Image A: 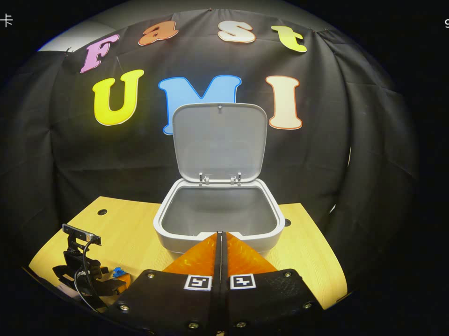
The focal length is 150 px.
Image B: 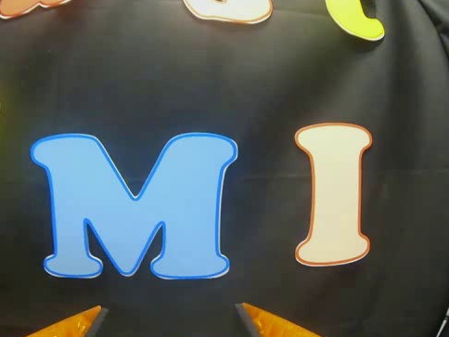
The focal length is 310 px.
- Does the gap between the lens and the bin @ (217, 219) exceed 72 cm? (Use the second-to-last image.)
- no
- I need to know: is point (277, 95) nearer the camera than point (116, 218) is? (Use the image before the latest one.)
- no
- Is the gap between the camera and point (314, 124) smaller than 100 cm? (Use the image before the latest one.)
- yes
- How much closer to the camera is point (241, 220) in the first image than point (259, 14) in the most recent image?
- 13.7 cm
